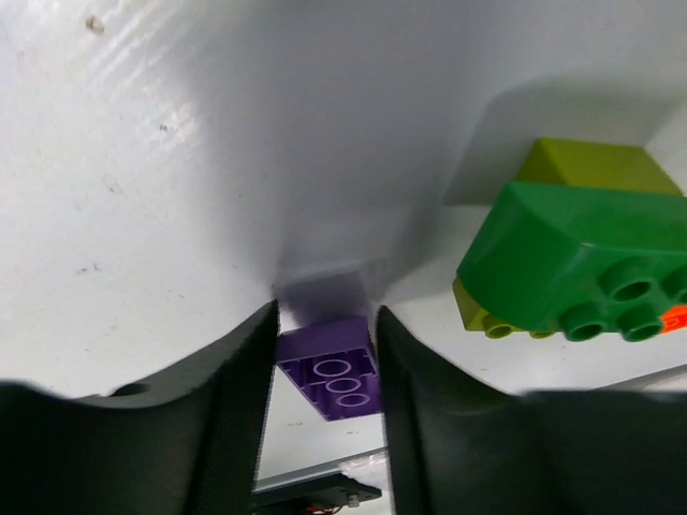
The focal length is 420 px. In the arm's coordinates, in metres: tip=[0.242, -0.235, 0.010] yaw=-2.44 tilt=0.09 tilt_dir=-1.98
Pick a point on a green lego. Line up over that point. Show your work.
Green lego: pixel (578, 262)
Spot straight below the gripper: (325, 310)
Gap right in the image ≈ 0.051 m
Gap up in the image ≈ 0.060 m
Image right, in the arm's axes = (cos(yaw), sin(yaw)) = (cos(-2.44), sin(-2.44)) = (-0.764, -0.645)
Image up, in the arm's axes = (-sin(yaw), cos(yaw)) = (0.645, -0.764)
Move = gap right × image right + gap up × image up = 0.051 × (-0.764, -0.645) + 0.060 × (0.645, -0.764) = (0.000, -0.079) m
Goal = tip + move = (0.242, -0.235) + (0.000, -0.079) = (0.242, -0.314) m
Length of the move = √(0.000² + (-0.079)²) = 0.079 m
Already lined up (within 0.02 m)? 0.079 ≥ 0.02, so no
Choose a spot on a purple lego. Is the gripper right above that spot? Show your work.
Purple lego: pixel (327, 358)
Spot straight below the gripper: (325, 310)
Gap right in the image ≈ 0.000 m
Gap up in the image ≈ -0.008 m
Image right, in the arm's axes = (cos(yaw), sin(yaw)) = (cos(-2.44), sin(-2.44)) = (-0.764, -0.645)
Image up, in the arm's axes = (-sin(yaw), cos(yaw)) = (0.645, -0.764)
Move = gap right × image right + gap up × image up = 0.000 × (-0.764, -0.645) + (-0.008) × (0.645, -0.764) = (-0.005, 0.006) m
Goal = tip + move = (0.242, -0.235) + (-0.005, 0.006) = (0.237, -0.229) m
Length of the move = √((-0.005)² + 0.006²) = 0.008 m
Lined up (within 0.02 m)? 0.008 < 0.02, so yes
